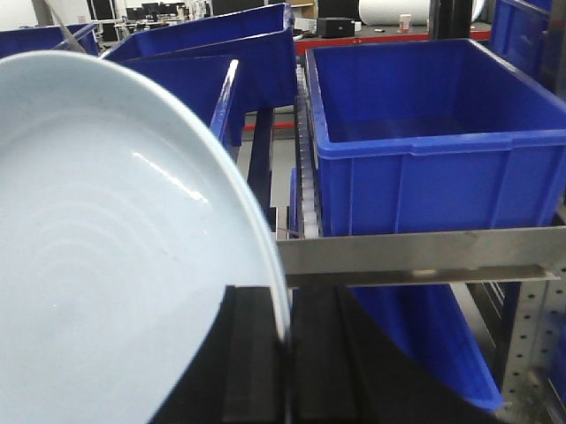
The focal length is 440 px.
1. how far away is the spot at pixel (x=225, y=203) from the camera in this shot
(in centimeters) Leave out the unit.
14.7
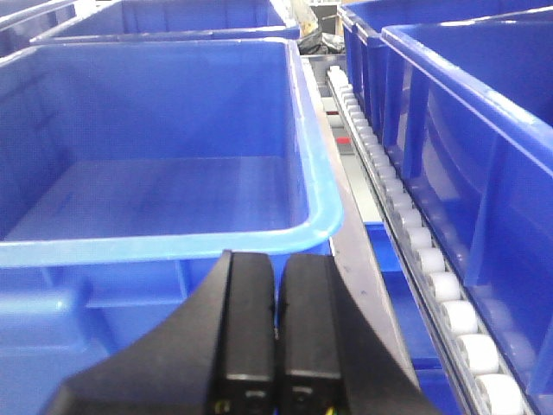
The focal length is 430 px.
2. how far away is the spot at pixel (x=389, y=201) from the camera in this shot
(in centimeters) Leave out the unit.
51.7
